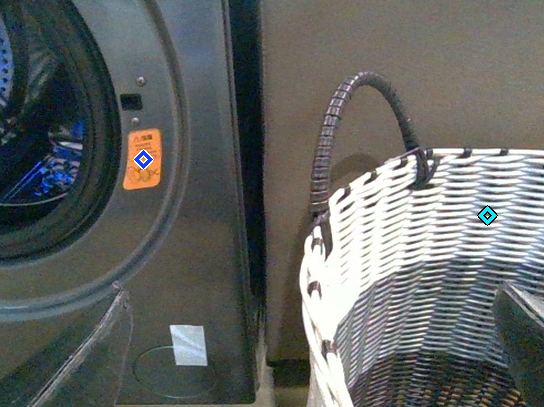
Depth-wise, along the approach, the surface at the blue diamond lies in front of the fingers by 0.303 m.
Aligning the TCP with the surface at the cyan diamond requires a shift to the right.
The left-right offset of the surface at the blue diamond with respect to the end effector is 0.124 m left.
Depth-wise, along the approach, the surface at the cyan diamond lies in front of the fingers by 0.268 m.
